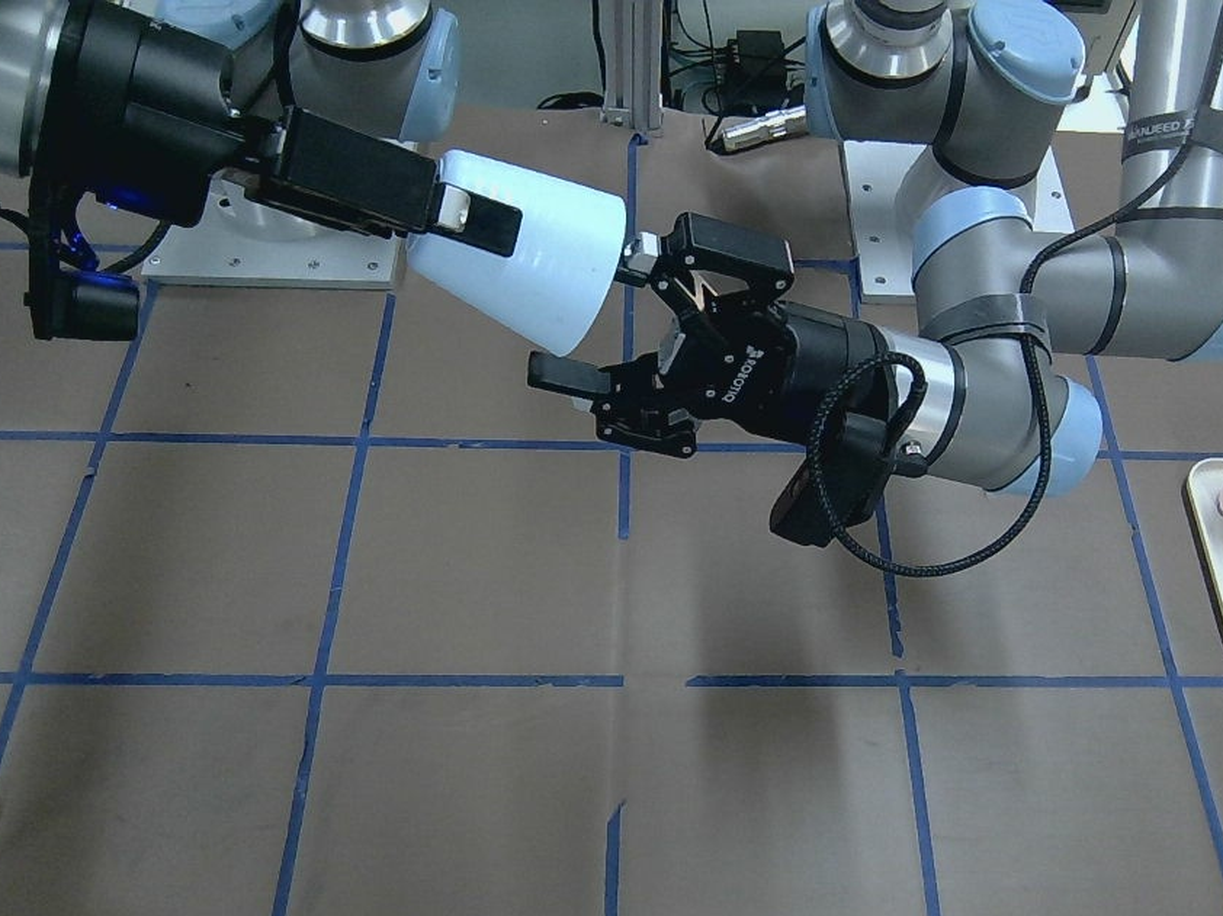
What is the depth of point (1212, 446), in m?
1.000
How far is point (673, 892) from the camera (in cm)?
76.9
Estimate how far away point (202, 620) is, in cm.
86.4
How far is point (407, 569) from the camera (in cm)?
90.0
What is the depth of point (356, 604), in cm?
87.5
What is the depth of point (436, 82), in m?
0.909
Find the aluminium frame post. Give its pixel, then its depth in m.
(634, 29), 1.089 m
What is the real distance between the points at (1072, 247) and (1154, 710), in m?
0.439
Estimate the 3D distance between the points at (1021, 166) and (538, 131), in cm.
54.4
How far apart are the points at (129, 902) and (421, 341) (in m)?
0.560
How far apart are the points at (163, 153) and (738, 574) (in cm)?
60.3
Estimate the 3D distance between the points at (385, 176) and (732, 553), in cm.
57.1
